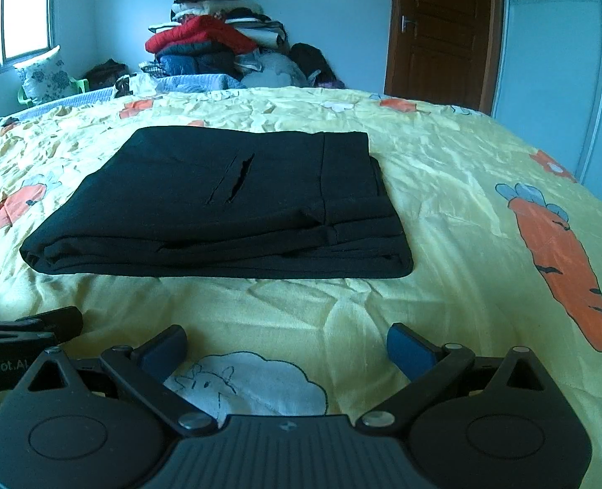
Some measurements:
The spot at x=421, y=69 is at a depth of 200.3 cm.
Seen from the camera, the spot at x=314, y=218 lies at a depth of 17.7 cm.
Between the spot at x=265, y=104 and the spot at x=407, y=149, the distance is 28.7 cm.
